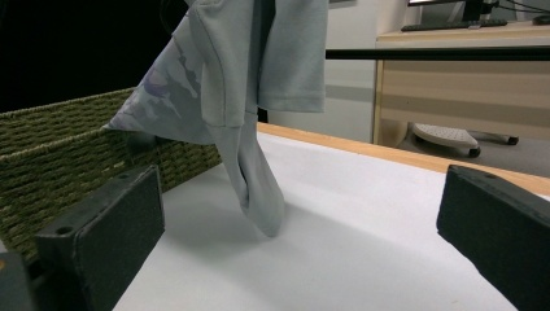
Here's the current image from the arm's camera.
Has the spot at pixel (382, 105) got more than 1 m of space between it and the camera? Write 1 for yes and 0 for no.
1
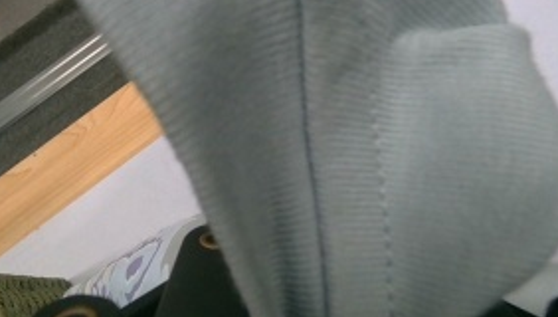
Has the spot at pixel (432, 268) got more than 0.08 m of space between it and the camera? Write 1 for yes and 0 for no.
0
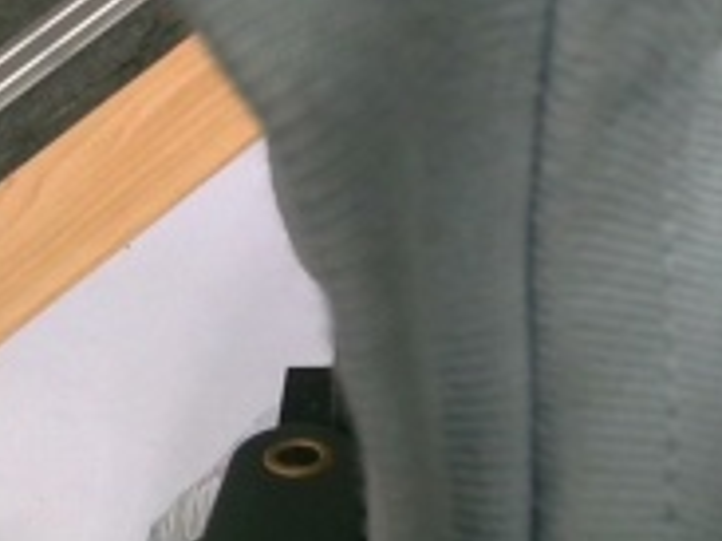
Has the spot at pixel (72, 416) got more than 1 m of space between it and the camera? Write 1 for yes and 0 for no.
0
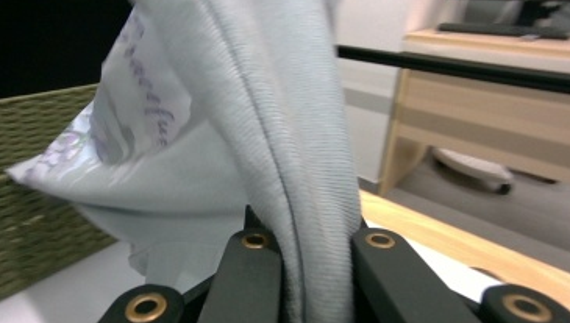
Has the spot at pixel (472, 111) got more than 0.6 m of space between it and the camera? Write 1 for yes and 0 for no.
1
